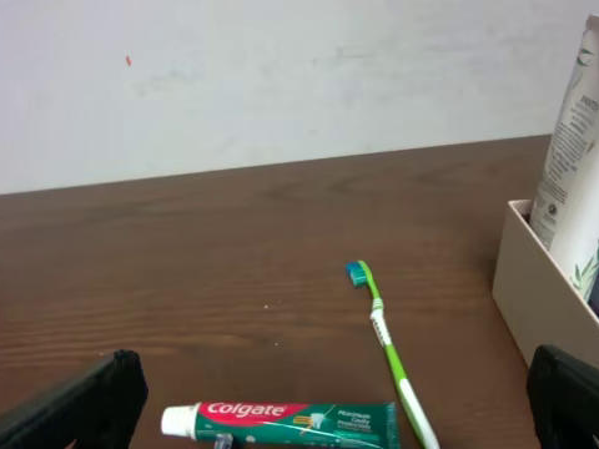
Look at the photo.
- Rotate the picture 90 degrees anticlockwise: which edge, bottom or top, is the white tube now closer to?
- Top.
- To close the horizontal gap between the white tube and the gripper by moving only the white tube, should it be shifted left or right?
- Left.
